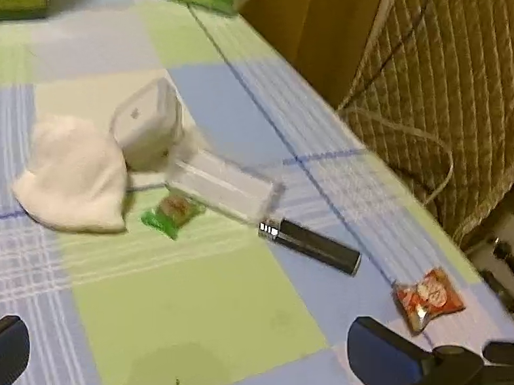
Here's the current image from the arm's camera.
Which way should the white cloth at <73, 183> slide to reach the nearer side edge of the photo, right or left?

left

Suppose a robot must pull the white cloth at <73, 183>, not push it, so it lines up with the image centre. Which side of the white cloth at <73, 183> should the gripper hold, left or right?

right

